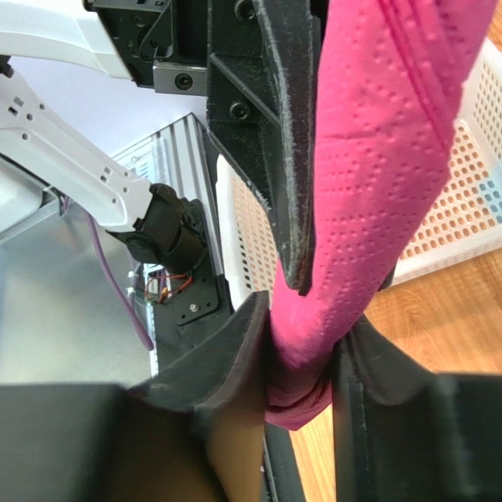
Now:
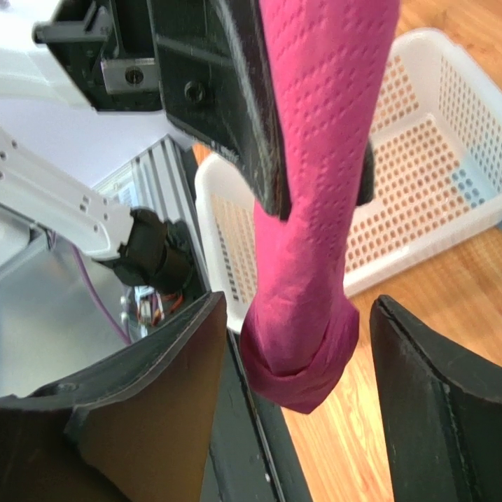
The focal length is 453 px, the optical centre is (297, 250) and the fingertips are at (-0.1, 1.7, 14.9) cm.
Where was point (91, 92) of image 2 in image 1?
[134, 65]
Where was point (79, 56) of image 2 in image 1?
[129, 26]
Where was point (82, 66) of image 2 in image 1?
[130, 37]
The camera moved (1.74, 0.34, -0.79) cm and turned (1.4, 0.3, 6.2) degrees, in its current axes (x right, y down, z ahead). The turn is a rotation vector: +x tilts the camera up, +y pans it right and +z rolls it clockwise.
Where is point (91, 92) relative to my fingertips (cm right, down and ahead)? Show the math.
In image 1: (134, 65)
Lens distortion: small
Corrected for the turn = (134, 65) rotated by (-1.4, -0.3, -6.2) degrees = (115, 96)
Parallax in x = 115 - 91 = 24 px
Pixels from centre = 115 - 297 = -182 px
Depth = (focal length * move right - pixels from centre * move ahead) / parallax = (453 * 1.74 - (-182) * (-0.79)) / 24 = (788.22 - 143.78) / 24 = 644.44 / 24 = 26.9 cm
Right of the camera ≈ -12.3 cm
Down from the camera ≈ -9.5 cm
From the fingertips = (right, down, depth) - fingertips = (-12.3, -9.5, 26.9) - (-0.1, 1.7, 14.9) = (-12.2, -11.2, 12.0) cm
If I closed now, would that point be between the fingertips? no
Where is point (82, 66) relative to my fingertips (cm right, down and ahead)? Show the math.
In image 1: (130, 37)
Lens distortion: small
Corrected for the turn = (130, 37) rotated by (-1.4, -0.3, -6.2) degrees = (108, 69)
Parallax in x = 108 - 82 = 26 px
Pixels from centre = 108 - 297 = -189 px
Depth = (focal length * move right - pixels from centre * move ahead) / parallax = (453 * 1.74 - (-189) * (-0.79)) / 26 = (788.22 - 149.31) / 26 = 638.91 / 26 = 24.6 cm
Right of the camera ≈ -11.8 cm
Down from the camera ≈ -10.1 cm
From the fingertips = (right, down, depth) - fingertips = (-11.8, -10.1, 24.6) - (-0.1, 1.7, 14.9) = (-11.7, -11.8, 9.7) cm
If I closed now, would that point be between the fingertips? no
